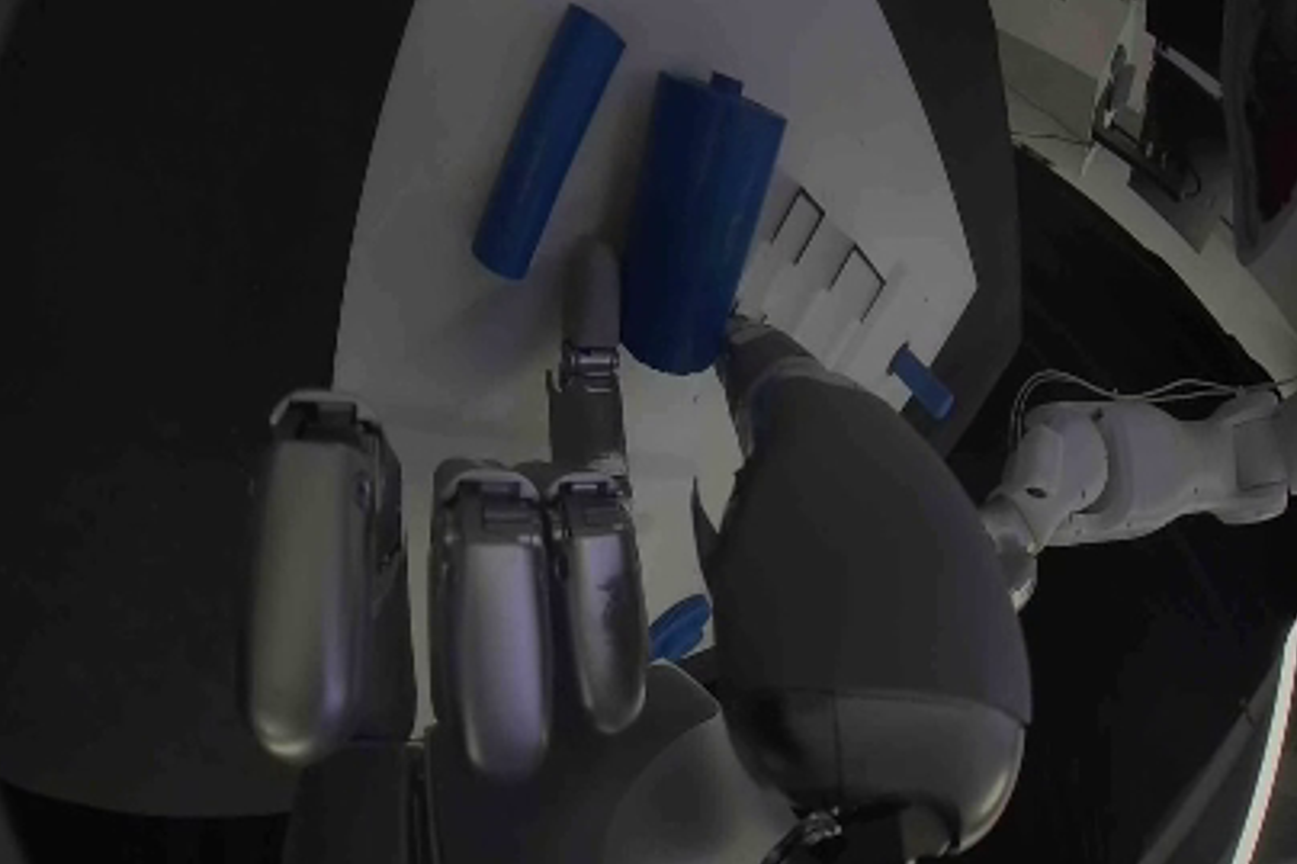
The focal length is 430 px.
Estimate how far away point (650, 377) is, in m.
0.16
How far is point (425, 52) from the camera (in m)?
0.07
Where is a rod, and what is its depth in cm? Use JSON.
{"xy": [544, 136], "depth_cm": 8.2}
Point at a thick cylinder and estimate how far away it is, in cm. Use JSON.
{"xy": [695, 226], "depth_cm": 10.0}
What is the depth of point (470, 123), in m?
0.08
